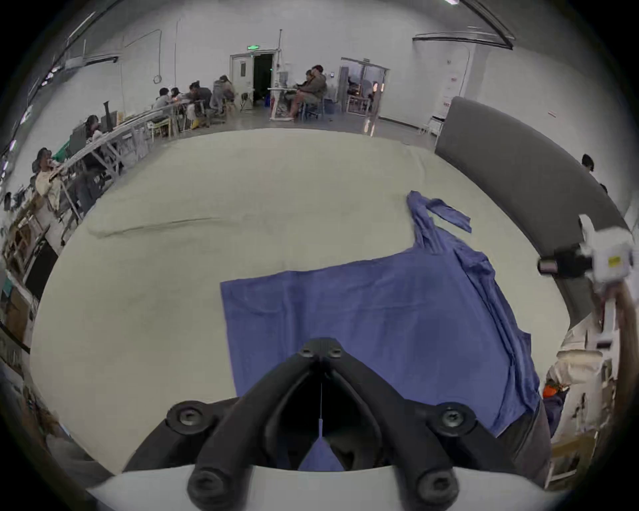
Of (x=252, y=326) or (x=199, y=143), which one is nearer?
(x=252, y=326)

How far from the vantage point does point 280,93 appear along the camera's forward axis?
9.669ft

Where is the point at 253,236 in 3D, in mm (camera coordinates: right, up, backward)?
(-130, 38, -354)

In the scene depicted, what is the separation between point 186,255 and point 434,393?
47.8 centimetres

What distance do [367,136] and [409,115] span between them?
7355 mm

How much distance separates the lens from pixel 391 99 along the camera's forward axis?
5.094 metres

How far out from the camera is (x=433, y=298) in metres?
0.302

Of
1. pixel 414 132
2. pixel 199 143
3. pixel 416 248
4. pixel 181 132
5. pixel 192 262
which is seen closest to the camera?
pixel 192 262

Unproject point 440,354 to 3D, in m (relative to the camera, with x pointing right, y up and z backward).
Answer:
(0.190, -0.155, -0.234)

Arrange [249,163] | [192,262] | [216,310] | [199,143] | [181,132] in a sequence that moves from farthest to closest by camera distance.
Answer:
[181,132]
[199,143]
[249,163]
[192,262]
[216,310]

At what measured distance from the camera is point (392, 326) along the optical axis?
0.264m

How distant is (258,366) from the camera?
0.209 m

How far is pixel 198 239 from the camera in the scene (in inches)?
13.19

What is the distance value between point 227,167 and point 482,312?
0.823 m

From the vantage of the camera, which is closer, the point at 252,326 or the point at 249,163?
the point at 252,326

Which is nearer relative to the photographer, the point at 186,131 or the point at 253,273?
the point at 253,273

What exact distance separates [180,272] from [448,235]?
1.985 feet

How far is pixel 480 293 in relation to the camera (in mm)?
312

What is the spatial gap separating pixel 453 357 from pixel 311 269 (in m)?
0.286

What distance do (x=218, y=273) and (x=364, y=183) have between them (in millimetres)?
481

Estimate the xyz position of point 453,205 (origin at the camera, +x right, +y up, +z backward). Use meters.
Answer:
(0.484, 0.184, -0.565)

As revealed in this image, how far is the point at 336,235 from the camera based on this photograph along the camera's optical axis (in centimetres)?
38.2

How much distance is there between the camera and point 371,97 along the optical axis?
511.0 cm
